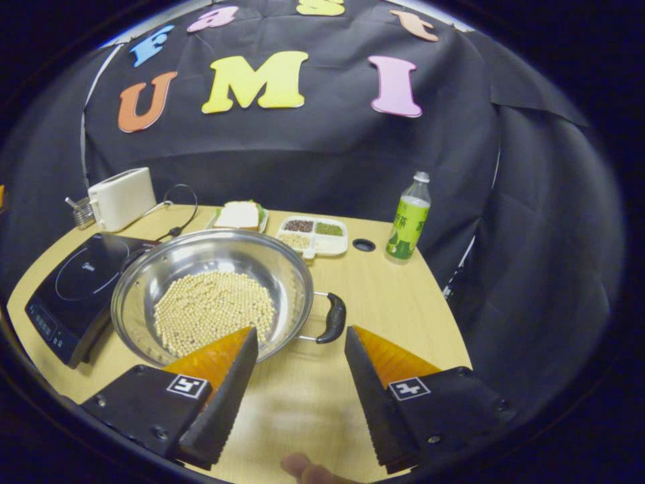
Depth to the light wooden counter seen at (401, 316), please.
approx. 31.0 cm
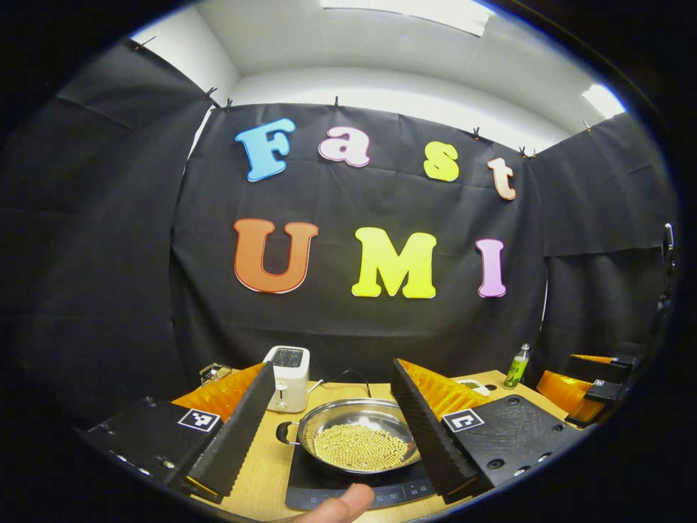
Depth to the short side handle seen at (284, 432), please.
approx. 38.1 cm
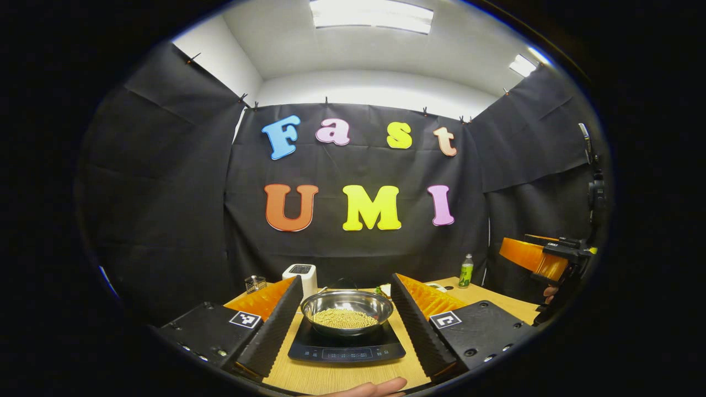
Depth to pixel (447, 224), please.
approx. 97.2 cm
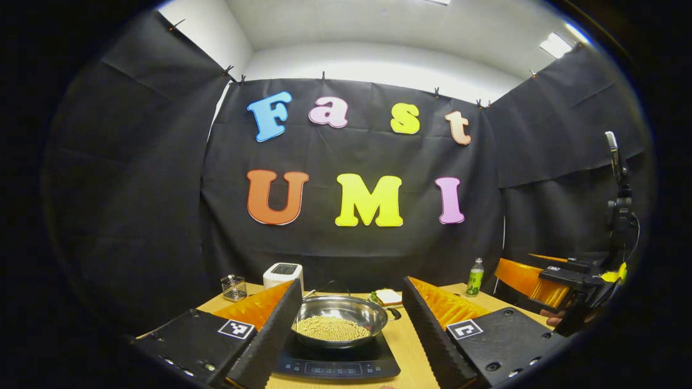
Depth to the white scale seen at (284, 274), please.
approx. 64.6 cm
